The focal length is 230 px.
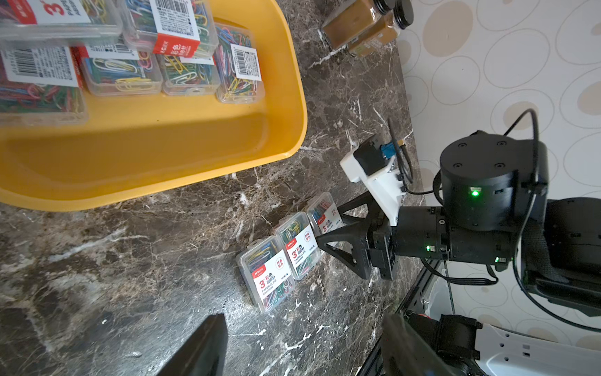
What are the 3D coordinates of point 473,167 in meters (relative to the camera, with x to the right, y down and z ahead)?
(0.139, -0.015, 0.186)

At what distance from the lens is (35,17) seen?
0.442 ft

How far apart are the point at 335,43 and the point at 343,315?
42.4 cm

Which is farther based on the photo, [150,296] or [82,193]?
[150,296]

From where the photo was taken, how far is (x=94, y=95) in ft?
0.616

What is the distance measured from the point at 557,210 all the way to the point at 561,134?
0.440 m

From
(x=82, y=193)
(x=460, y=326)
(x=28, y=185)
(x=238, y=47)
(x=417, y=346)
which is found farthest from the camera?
(x=460, y=326)

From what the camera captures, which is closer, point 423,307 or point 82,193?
point 82,193

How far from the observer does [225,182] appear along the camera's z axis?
0.852 ft

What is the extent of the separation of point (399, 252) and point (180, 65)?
0.951 ft

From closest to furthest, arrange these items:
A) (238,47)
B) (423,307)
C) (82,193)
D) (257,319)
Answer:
(82,193), (238,47), (257,319), (423,307)

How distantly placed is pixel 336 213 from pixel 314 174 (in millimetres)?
65

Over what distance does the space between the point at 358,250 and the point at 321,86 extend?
0.253 meters

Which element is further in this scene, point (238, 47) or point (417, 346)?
point (238, 47)

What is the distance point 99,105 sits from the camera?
7.46 inches

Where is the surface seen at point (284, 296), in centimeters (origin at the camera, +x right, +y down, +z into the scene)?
(-1.9, 12.2, 27.7)

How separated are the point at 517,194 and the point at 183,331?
30.7 cm

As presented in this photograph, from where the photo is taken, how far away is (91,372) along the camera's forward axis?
0.177m

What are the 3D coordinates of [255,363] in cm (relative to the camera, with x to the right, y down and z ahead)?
(-5.3, 19.3, 26.9)

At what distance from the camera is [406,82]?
2.148 ft

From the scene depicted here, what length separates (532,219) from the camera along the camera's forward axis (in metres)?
0.185

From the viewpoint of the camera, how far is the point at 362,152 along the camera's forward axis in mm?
251

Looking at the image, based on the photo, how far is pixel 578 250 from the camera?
0.181 meters
